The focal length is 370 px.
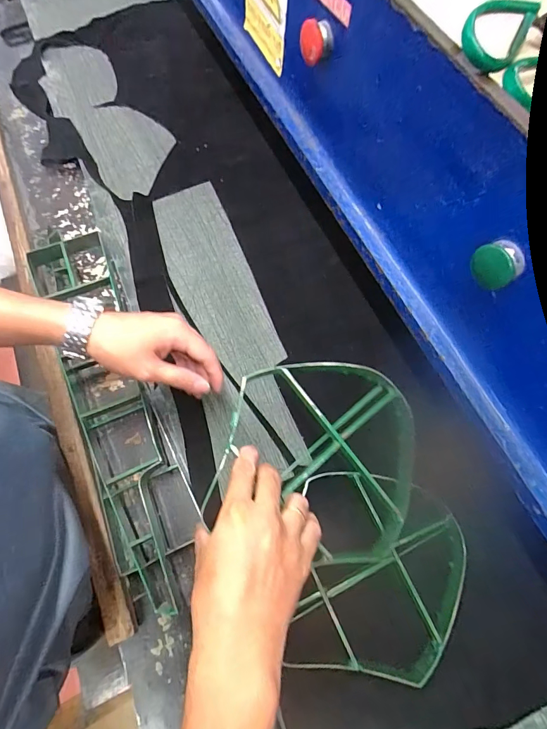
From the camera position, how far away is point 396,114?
1.192 feet

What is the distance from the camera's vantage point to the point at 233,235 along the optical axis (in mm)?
593

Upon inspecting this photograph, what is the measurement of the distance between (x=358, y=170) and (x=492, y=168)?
196 mm

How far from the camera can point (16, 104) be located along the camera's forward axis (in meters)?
0.695

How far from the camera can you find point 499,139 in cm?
27.7

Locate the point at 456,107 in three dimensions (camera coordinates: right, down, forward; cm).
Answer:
(15.1, -21.2, 29.6)

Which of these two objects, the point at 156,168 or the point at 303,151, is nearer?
the point at 303,151

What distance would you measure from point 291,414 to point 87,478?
26.7 centimetres

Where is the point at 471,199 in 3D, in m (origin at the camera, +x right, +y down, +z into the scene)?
(0.175, -0.146, 0.321)

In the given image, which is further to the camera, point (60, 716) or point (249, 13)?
point (60, 716)

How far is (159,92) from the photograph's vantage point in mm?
710

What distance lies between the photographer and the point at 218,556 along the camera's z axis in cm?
28.0

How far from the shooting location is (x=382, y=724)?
1.293ft

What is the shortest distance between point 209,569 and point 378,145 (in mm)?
447

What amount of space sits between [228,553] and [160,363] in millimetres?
183

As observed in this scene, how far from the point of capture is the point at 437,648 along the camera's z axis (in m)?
0.392

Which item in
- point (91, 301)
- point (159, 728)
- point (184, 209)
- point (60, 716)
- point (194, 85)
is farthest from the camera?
point (60, 716)

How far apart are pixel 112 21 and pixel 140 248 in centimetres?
64.8

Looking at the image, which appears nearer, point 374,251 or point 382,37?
point 382,37

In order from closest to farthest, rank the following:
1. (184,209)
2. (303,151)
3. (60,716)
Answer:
1. (303,151)
2. (184,209)
3. (60,716)

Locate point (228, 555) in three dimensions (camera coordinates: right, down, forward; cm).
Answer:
(-3.3, 14.0, 27.9)

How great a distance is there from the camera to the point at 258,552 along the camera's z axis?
0.283 m

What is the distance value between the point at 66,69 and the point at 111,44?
0.124 metres
